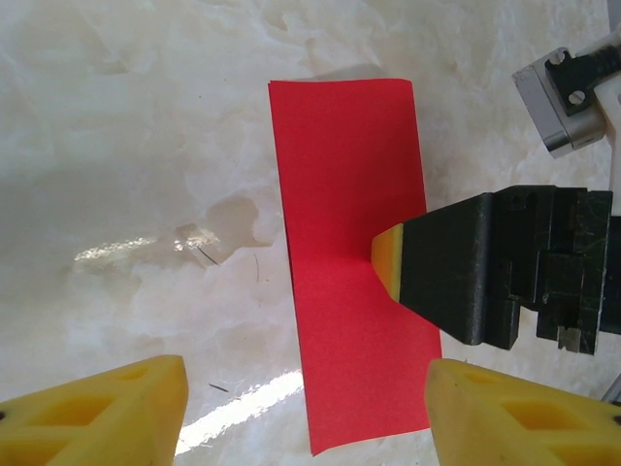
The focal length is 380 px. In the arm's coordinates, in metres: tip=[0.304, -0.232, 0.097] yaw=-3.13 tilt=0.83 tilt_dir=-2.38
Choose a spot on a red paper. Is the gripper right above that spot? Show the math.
Red paper: pixel (345, 136)
Going straight down, the gripper lands at: (182, 328)
Error right in the image ≈ 0.088 m
Error up in the image ≈ 0.099 m
Image right, in the arm's axes = (cos(yaw), sin(yaw)) = (cos(-3.13), sin(-3.13)) = (-1.000, -0.012)
Image up, in the arm's axes = (-sin(yaw), cos(yaw)) = (0.012, -1.000)
Move = error right · image right + error up · image up = 0.088 · (-1.000, -0.012) + 0.099 · (0.012, -1.000) = (-0.087, -0.100) m
Goal = tip + move = (0.304, -0.232) + (-0.087, -0.100) = (0.217, -0.332) m
Distance to move = √((-0.087)² + (-0.100)²) = 0.133 m
Lined up (within 0.02 m)? 0.133 ≥ 0.02, so no
